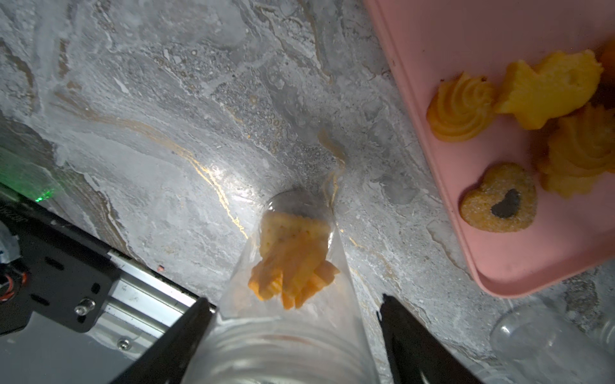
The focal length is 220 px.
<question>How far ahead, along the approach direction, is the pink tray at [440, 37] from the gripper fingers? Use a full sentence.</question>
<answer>The along-axis distance from the fingertips to the pink tray works out to 0.096 m.</answer>
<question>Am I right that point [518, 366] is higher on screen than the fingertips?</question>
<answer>No.</answer>
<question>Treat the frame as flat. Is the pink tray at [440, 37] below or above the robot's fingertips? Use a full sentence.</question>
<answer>In the frame, the pink tray at [440, 37] is above the robot's fingertips.</answer>
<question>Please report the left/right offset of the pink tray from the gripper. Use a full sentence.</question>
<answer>Compared with the fingertips, the pink tray sits off to the side by 0.087 m to the right.</answer>
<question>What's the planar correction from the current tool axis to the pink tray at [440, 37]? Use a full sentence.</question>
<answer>In the gripper's own frame, pointing the fingers straight at the pink tray at [440, 37] calls for a shift of 0.087 m to the right and 0.106 m up.</answer>
